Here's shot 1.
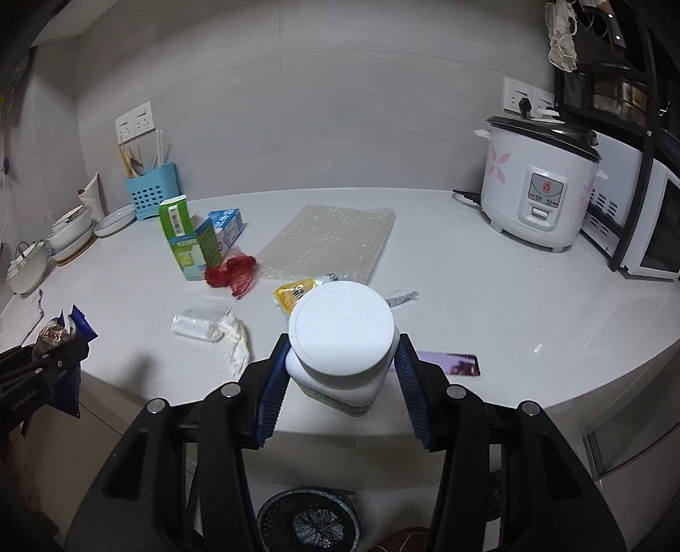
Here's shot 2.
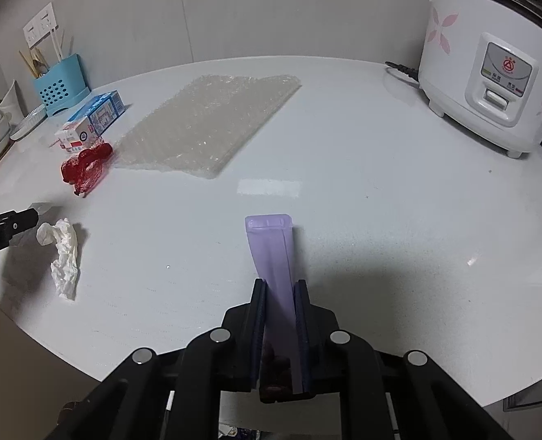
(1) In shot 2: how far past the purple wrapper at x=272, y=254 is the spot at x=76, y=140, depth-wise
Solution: The distance from the camera to the spot at x=76, y=140 exceeds that to the purple wrapper at x=272, y=254 by 0.122 meters.
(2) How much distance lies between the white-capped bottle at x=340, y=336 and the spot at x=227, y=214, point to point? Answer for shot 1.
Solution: From the white-capped bottle at x=340, y=336 to the spot at x=227, y=214 it is 0.409 meters.
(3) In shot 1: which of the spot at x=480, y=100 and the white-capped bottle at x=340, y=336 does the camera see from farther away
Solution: Comparing the white-capped bottle at x=340, y=336 and the spot at x=480, y=100, the more distant object is the spot at x=480, y=100.
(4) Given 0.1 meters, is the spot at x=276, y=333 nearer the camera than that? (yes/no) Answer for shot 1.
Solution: no
